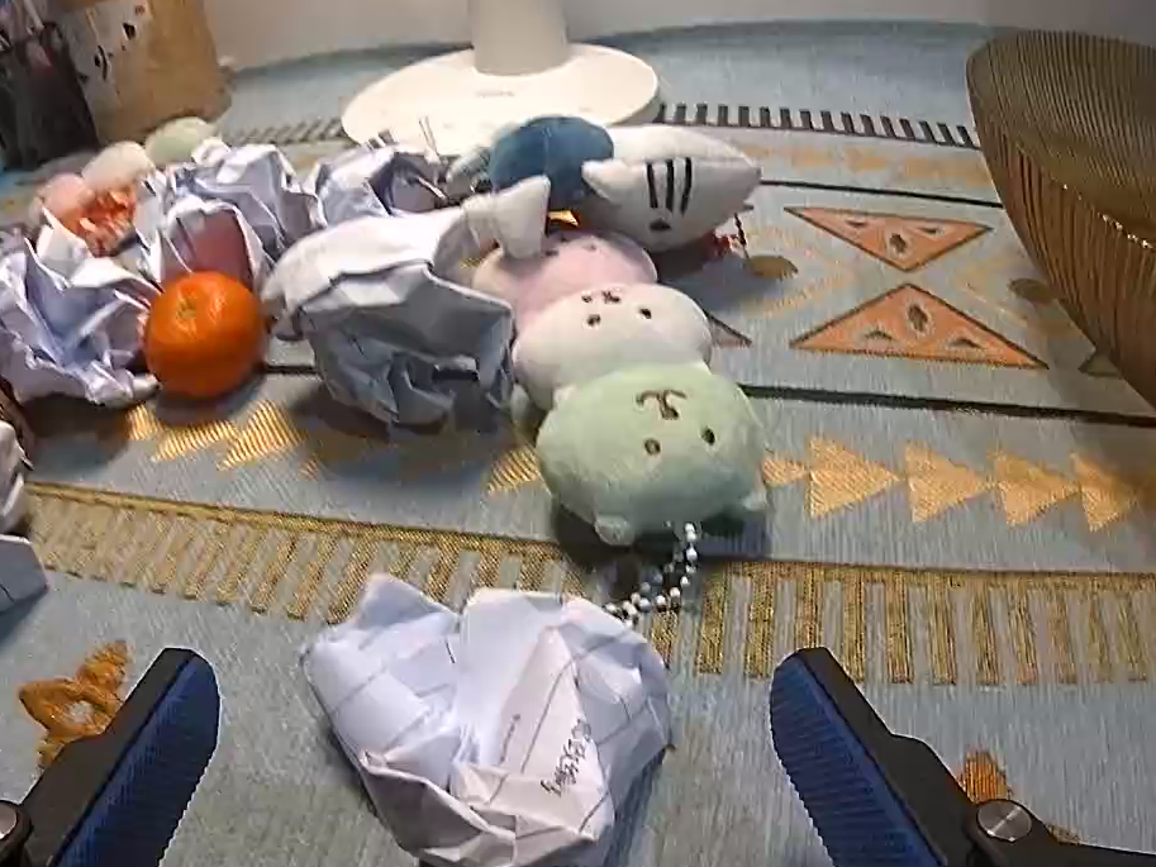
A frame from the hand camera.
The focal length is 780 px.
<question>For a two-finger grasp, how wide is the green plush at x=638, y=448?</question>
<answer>5.0 cm</answer>
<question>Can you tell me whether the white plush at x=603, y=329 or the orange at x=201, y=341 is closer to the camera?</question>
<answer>Closer: the white plush</answer>
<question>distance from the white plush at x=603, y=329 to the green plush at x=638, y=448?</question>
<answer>Estimated: 3.9 cm.</answer>
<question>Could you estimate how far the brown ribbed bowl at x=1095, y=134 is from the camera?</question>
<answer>The brown ribbed bowl at x=1095, y=134 sits about 23.7 cm away.</answer>
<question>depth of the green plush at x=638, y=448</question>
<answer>It's 16.2 cm away.</answer>
